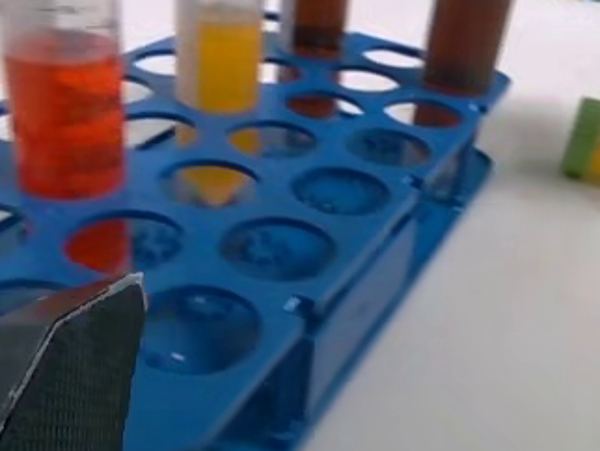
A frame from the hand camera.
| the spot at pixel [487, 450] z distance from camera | 184 mm |
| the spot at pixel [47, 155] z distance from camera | 184 mm |
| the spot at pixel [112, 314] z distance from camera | 88 mm |
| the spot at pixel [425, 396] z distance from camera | 200 mm |
